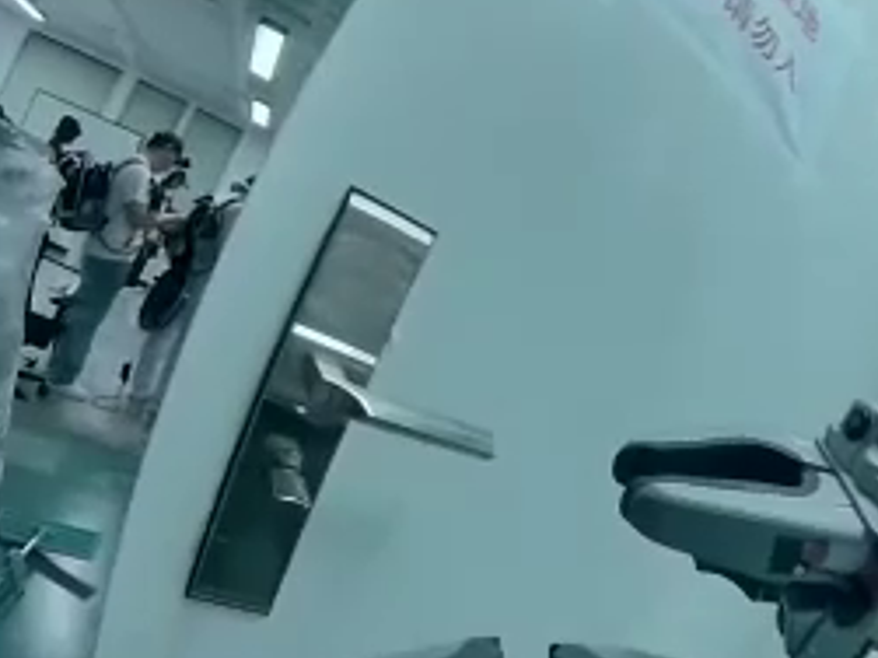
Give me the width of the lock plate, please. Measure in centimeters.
6.6 cm.

